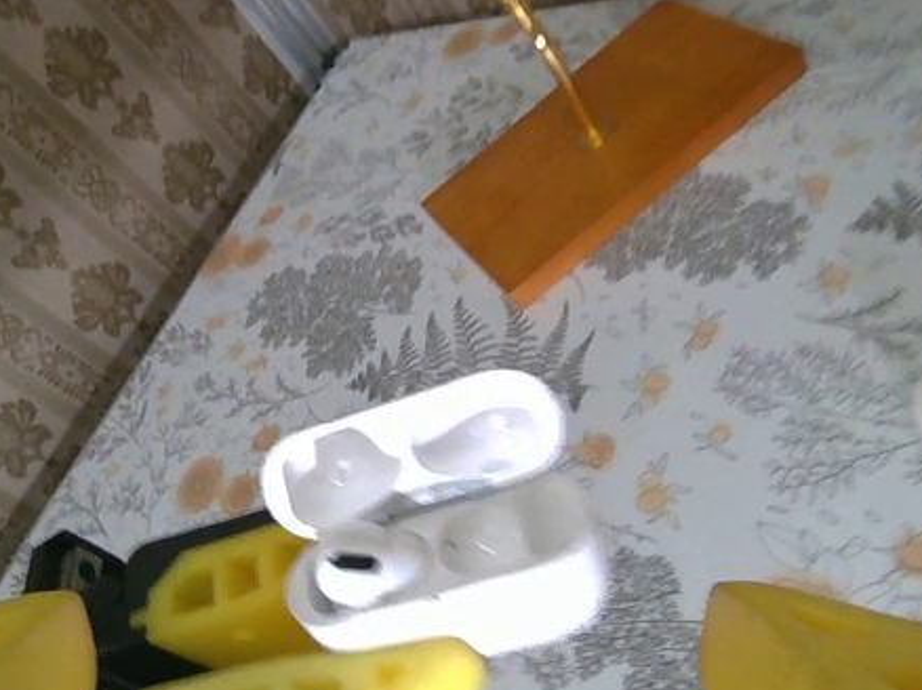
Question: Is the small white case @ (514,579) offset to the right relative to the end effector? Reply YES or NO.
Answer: YES.

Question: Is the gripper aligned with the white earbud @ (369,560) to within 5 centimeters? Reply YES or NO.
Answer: YES.

